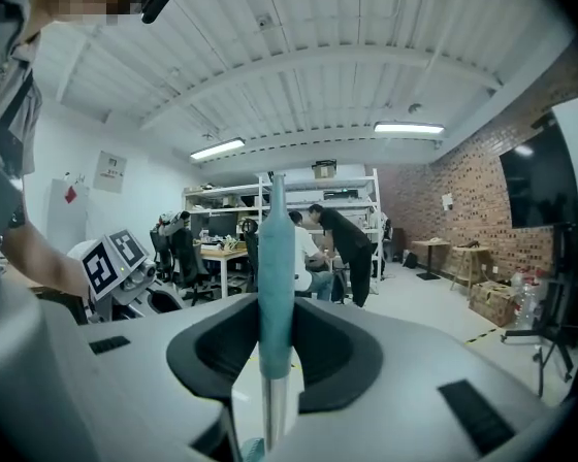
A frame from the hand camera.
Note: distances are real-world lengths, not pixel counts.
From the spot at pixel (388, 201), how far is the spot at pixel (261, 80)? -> Measured in 3D, the distance from the spot at pixel (388, 201) to the spot at pixel (261, 80) is 5.39 m.
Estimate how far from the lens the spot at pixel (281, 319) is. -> Measured from the camera, the spot at pixel (281, 319) is 0.09 m away.
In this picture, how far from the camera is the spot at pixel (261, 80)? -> The range from the camera to the spot at pixel (261, 80) is 1.46 m.
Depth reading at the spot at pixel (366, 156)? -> From the lens, the spot at pixel (366, 156) is about 2.88 m away.
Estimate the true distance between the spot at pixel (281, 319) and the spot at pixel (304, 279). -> The distance of the spot at pixel (281, 319) from the spot at pixel (304, 279) is about 1.46 m.
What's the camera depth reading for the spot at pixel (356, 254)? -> The depth of the spot at pixel (356, 254) is 1.71 m.
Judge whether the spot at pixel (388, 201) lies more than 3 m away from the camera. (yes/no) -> Yes.
